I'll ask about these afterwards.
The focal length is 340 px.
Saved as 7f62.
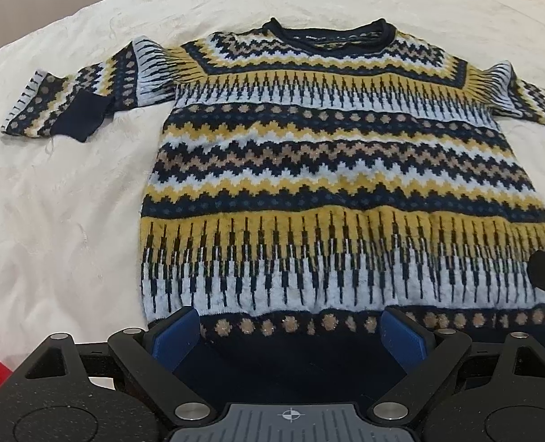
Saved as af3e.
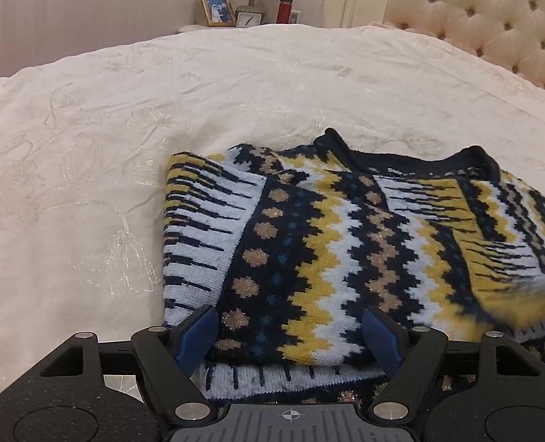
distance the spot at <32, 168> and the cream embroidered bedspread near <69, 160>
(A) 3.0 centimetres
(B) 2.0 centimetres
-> (A) 3.0 centimetres
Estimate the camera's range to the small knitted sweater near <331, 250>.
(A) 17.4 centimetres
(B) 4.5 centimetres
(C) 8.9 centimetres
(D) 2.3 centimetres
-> (A) 17.4 centimetres
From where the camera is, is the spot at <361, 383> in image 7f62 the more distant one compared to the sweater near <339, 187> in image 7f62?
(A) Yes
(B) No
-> (B) No
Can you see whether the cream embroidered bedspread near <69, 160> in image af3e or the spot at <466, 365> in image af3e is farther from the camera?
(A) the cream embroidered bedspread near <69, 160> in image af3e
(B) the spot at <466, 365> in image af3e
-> (A) the cream embroidered bedspread near <69, 160> in image af3e
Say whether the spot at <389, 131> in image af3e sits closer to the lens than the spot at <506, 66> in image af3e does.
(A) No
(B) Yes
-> (B) Yes
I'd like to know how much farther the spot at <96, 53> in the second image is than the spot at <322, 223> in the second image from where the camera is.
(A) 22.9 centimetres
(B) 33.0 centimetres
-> (A) 22.9 centimetres
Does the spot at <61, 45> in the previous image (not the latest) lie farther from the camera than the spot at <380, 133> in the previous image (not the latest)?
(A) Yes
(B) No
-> (A) Yes
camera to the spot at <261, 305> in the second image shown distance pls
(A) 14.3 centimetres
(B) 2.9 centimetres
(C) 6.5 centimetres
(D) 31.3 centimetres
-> (A) 14.3 centimetres
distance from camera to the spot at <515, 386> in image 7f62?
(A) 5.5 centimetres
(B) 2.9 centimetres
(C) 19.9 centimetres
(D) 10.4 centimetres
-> (A) 5.5 centimetres
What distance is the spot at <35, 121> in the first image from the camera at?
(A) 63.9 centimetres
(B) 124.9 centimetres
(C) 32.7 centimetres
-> (C) 32.7 centimetres
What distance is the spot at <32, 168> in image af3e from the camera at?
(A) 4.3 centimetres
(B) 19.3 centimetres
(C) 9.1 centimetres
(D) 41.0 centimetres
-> (B) 19.3 centimetres
